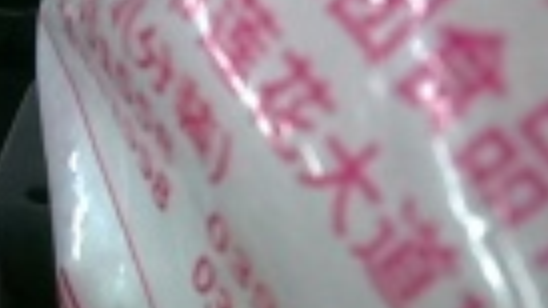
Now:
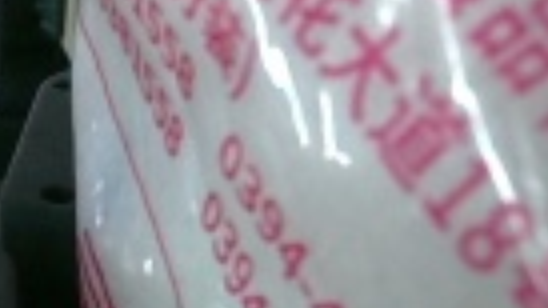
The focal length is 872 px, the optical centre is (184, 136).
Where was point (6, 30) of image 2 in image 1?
out of view
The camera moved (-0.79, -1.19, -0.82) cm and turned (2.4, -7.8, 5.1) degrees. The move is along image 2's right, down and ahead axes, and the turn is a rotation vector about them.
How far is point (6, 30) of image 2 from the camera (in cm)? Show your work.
In image 1: out of view, so can't triangulate
Estimated depth: about 195.8 cm
